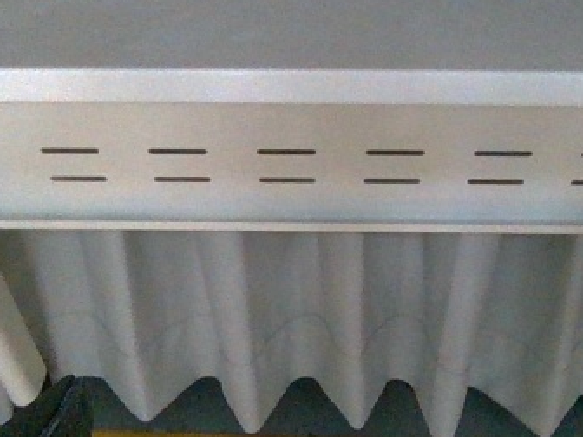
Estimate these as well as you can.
Say the depth of pixel (401,32). [cm] Number only. 41.7
checking depth order, pixel (84,323) or pixel (77,87) nearer the camera? pixel (77,87)
Work out which of pixel (144,313) and pixel (99,222) is closer to the camera. pixel (99,222)
How far off is pixel (75,202) from whoever took this picture (cm)? Number only. 59.1
depth from camera for pixel (521,429)
[cm] Number only. 83.3
